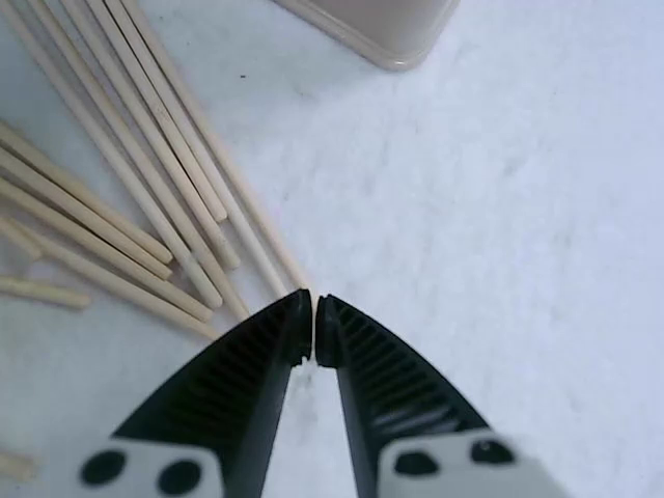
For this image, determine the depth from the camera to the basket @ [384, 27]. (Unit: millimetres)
About 191 millimetres.

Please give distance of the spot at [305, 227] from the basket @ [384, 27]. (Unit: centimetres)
About 8.7 centimetres.

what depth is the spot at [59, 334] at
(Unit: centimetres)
About 16.8 centimetres.

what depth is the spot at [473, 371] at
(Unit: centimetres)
About 19.0 centimetres.

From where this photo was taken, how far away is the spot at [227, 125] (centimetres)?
About 19.2 centimetres.

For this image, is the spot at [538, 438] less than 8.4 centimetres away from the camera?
No.

